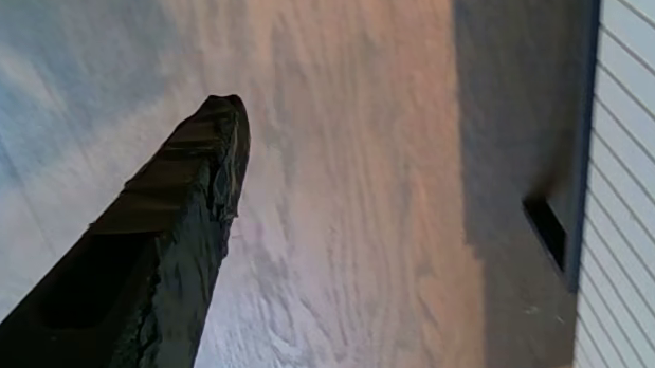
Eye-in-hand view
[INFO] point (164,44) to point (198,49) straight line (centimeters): 2.0
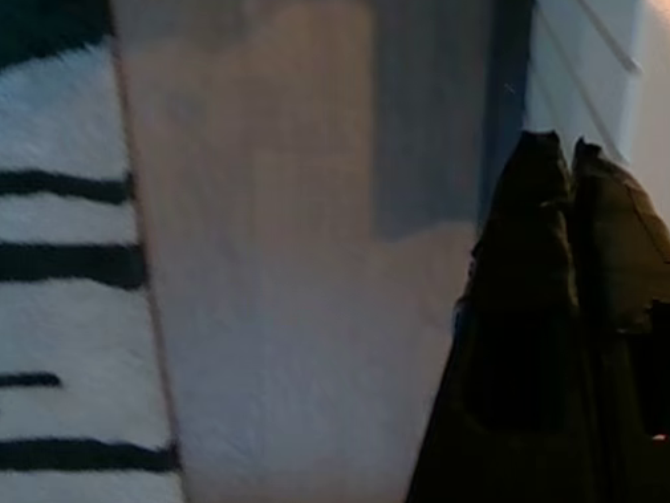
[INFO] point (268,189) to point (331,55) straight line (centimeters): 11.5
